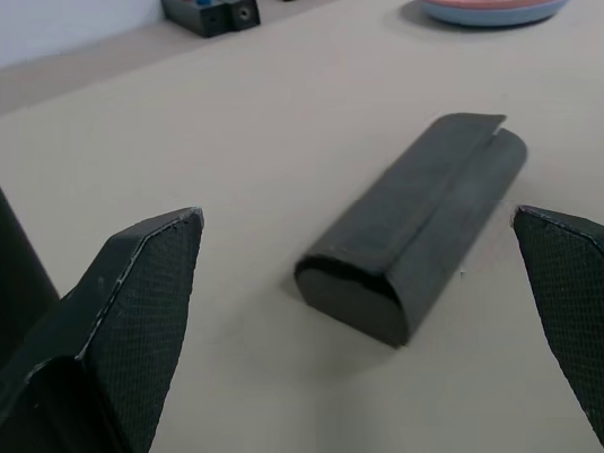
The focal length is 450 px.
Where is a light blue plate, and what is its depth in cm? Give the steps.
Position in the image: (523, 15)
Opposite edges: (427, 13), (559, 9)
Apparent span = √((559 - 427)² + (13 - 9)²) = 132 px
Real span ≈ 14.5 cm
Distance = focal length · real span / apparent span = 450 · 14.5 / 132 = 49.4 cm
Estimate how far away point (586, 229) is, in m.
0.077
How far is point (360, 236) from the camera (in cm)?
19.1
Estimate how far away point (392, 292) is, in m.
0.174
